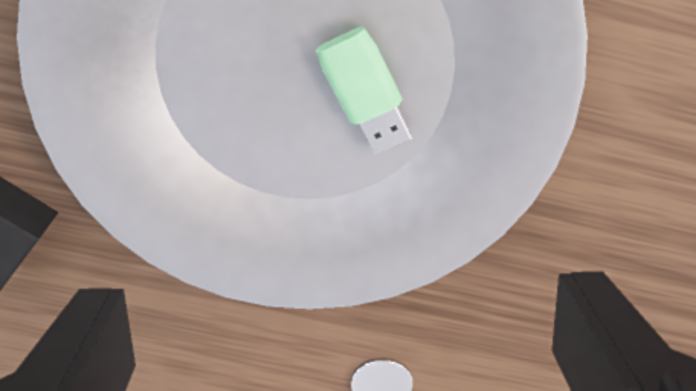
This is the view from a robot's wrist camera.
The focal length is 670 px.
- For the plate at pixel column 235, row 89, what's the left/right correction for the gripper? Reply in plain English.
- Something like 0.030 meters to the left.
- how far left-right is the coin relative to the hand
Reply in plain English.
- It's 0.017 meters to the right.
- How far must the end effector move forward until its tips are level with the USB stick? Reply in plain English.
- Roughly 0.084 meters ahead of the tips.
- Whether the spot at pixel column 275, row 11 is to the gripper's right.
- no
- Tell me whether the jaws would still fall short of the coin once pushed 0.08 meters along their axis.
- yes
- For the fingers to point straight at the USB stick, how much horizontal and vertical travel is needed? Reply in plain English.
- Adjust 0.008 meters to the right and 0.017 meters up.
